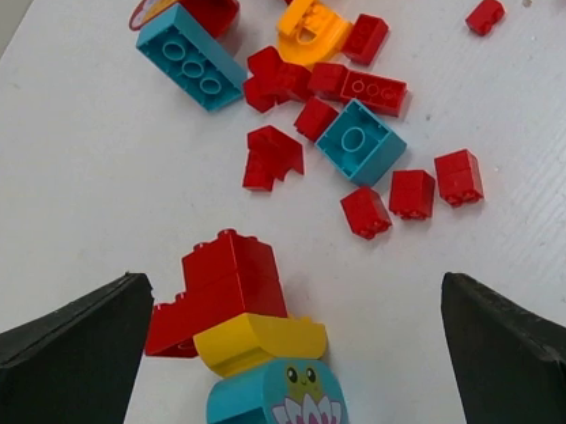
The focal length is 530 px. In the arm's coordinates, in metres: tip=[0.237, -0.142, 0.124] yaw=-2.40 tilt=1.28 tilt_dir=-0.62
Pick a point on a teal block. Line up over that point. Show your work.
Teal block: pixel (170, 41)
Going straight down, the gripper lands at: (440, 329)
Error right in the image ≈ -0.122 m
Error up in the image ≈ 0.166 m
Image right, in the arm's axes = (cos(yaw), sin(yaw)) = (cos(-2.40), sin(-2.40)) = (-0.737, -0.675)
Image up, in the arm's axes = (-sin(yaw), cos(yaw)) = (0.675, -0.737)
Move = error right × image right + error up × image up = -0.122 × (-0.737, -0.675) + 0.166 × (0.675, -0.737) = (0.202, -0.040) m
New position = tip + move = (0.237, -0.142) + (0.202, -0.040) = (0.439, -0.182) m
Distance to move = √(0.202² + (-0.040)²) = 0.206 m
Lined up before the move (within 0.02 m)? 0.206 ≥ 0.02, so no
